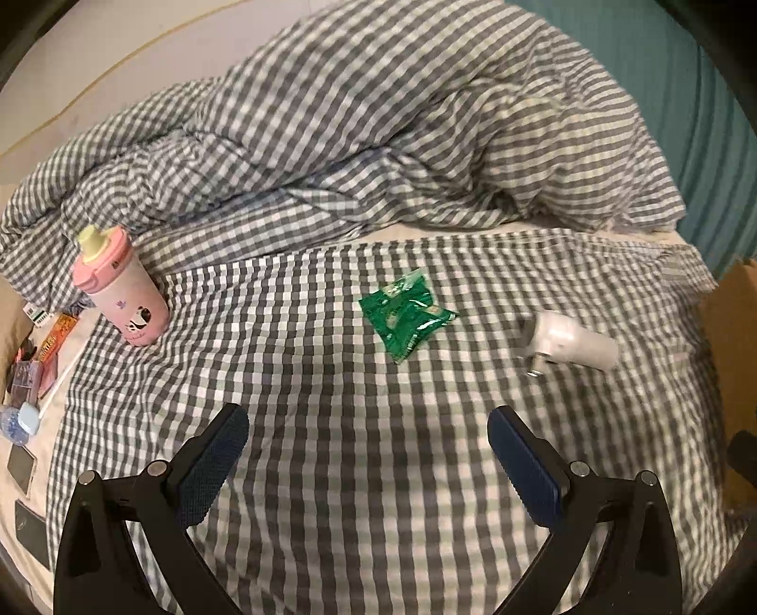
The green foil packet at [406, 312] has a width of 6.3 cm.
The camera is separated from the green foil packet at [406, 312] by 26.0 cm.
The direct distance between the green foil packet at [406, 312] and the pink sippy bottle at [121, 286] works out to 30.7 cm.
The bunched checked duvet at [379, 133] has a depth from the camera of 27.3 cm.
